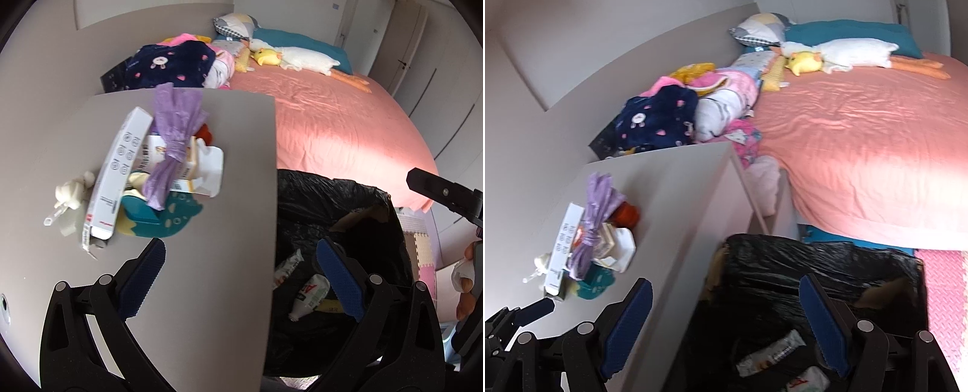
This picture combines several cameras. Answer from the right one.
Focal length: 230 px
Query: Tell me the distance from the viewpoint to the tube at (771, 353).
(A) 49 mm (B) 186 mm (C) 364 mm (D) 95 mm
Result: C
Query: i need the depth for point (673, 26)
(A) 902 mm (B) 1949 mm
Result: A
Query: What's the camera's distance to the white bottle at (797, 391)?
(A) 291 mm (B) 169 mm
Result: A
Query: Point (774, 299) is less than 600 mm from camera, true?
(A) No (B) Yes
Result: B
